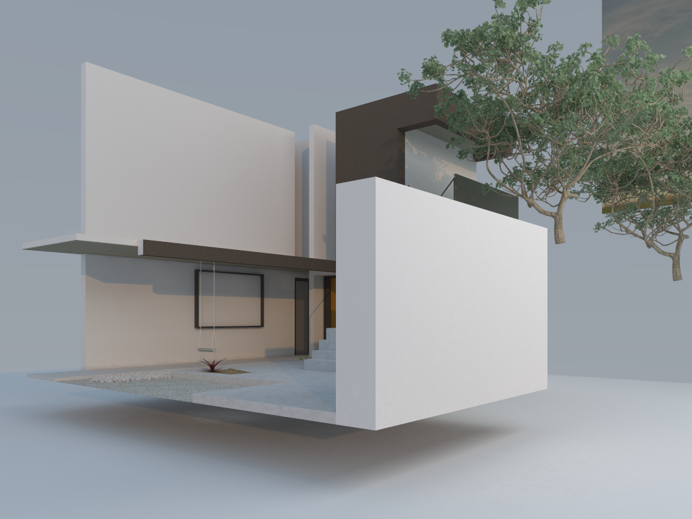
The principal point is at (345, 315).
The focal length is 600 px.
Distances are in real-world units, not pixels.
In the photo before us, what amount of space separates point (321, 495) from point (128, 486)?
196cm

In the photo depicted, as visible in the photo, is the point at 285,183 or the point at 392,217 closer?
the point at 392,217

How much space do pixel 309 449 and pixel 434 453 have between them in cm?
159

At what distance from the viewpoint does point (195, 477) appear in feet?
20.7

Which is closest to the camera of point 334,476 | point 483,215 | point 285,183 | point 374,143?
point 334,476

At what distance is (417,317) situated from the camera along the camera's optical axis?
6.10m

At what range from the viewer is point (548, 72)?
367 inches

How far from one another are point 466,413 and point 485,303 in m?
3.71

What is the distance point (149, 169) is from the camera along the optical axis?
1225 cm

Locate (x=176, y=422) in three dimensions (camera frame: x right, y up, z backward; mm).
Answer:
(-2711, -1710, -9555)

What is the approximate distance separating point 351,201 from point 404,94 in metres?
7.99

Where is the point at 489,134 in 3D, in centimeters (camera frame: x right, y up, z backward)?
(265, 335, -1102)

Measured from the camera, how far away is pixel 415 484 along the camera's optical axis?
6.05 meters

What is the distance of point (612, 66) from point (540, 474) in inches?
795

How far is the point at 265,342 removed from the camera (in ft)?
48.3

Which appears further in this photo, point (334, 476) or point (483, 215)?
point (483, 215)

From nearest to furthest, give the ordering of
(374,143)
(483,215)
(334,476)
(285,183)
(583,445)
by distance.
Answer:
(334,476) < (483,215) < (583,445) < (374,143) < (285,183)

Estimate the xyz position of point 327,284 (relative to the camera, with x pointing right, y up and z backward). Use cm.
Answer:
(-47, 79, -1518)

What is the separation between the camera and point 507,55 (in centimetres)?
875

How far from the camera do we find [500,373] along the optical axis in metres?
7.57

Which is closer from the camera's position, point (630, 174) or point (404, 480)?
point (404, 480)

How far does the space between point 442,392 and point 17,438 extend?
19.7 ft

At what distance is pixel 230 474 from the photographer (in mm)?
6436
